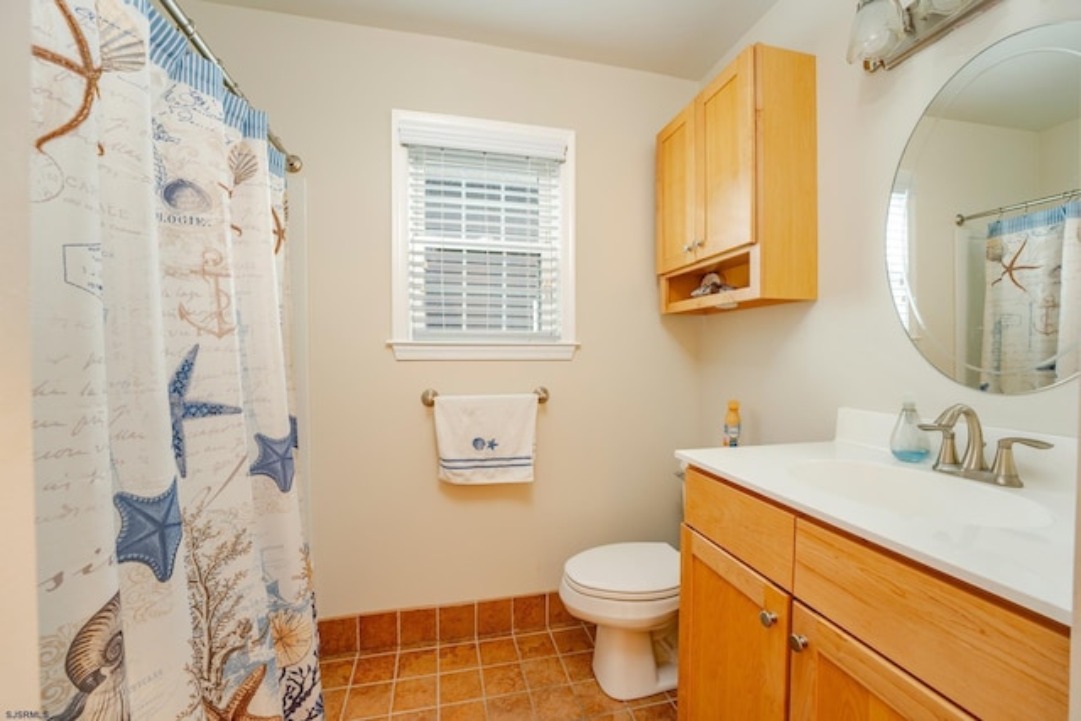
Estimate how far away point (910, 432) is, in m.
1.024
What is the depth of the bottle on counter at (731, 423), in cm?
156.2
